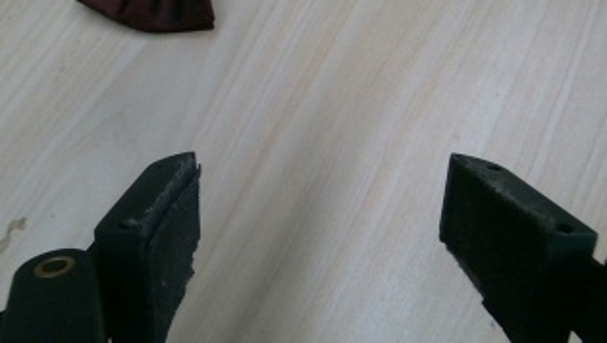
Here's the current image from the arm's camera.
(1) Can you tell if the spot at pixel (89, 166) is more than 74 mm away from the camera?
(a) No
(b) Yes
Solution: b
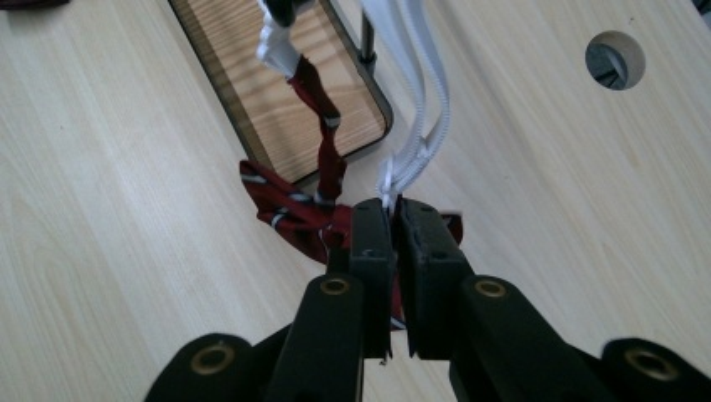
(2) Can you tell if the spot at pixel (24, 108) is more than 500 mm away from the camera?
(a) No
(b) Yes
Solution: a
